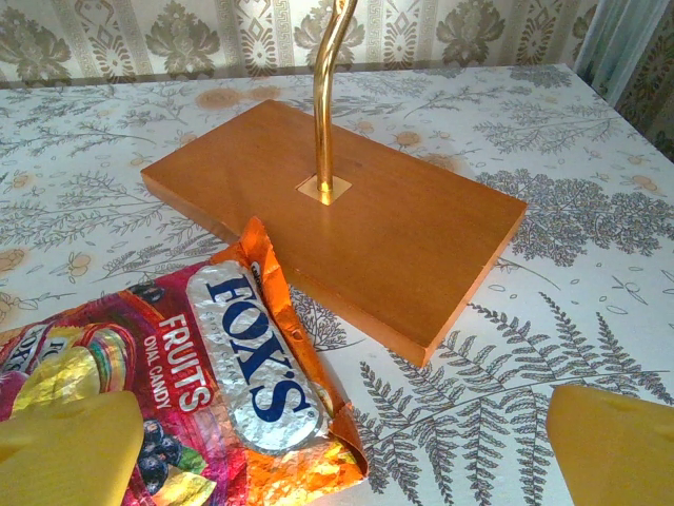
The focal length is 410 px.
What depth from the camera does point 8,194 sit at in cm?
27.7

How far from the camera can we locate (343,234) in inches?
8.88

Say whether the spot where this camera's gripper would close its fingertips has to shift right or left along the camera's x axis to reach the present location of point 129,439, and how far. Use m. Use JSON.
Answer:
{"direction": "left", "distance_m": 0.047}

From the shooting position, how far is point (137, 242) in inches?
9.67

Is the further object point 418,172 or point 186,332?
point 418,172

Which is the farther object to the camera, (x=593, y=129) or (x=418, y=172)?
(x=593, y=129)

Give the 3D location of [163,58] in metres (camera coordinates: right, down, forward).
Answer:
(-0.173, -0.190, 0.399)

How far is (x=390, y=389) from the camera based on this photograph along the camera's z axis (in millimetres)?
182

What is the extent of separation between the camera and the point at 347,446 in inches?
5.78

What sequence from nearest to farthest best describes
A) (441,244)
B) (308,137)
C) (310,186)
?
(441,244) < (310,186) < (308,137)

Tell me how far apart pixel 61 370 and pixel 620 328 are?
25.3 cm

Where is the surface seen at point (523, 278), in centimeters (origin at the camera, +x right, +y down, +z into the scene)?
(10.1, 1.4, 22.5)

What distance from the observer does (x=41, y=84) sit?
403 mm

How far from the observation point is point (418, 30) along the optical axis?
406mm

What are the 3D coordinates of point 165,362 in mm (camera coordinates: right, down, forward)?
(-67, 42, 158)

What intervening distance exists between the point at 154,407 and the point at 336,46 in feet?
0.56

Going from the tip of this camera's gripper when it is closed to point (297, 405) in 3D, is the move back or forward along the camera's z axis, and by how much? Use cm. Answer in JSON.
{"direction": "forward", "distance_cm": 5.6}

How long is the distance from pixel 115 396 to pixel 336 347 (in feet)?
0.40

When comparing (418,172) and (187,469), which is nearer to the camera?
(187,469)

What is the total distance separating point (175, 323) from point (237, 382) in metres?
0.04

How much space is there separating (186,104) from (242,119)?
0.09 m

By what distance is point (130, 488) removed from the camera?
12.9 centimetres

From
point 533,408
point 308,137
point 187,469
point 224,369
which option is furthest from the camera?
point 308,137

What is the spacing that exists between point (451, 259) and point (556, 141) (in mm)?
176

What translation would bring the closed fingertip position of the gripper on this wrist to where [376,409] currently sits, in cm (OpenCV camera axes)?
(1.4, 3.2, 8.3)

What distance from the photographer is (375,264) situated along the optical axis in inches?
8.33

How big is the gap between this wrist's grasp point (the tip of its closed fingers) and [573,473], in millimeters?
50
